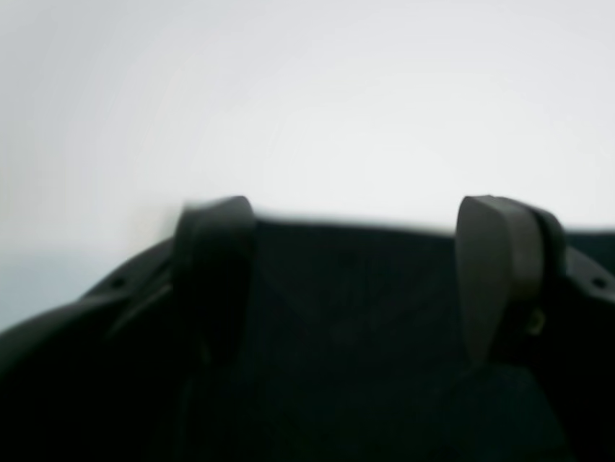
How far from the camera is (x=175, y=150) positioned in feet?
0.757

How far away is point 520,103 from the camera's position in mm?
238

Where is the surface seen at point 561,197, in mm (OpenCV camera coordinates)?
(147, -20, 208)

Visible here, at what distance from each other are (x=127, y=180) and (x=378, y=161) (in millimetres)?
135

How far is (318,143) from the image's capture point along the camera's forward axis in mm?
230

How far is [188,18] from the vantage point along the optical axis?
0.904ft

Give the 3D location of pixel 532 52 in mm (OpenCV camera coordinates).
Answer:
(157, -125, 257)

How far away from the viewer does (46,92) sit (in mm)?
253

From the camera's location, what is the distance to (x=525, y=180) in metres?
0.214

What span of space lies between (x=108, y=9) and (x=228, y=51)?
87 mm

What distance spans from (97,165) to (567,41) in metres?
0.315

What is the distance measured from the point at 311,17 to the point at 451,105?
0.115 m

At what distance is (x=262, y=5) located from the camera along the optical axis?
0.921 feet

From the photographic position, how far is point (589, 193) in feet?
0.683

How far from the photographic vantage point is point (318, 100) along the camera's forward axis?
0.243m

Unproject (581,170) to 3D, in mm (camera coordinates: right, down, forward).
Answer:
(164, -37, 215)

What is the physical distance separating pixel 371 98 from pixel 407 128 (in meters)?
0.030

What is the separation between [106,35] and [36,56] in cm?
4.2
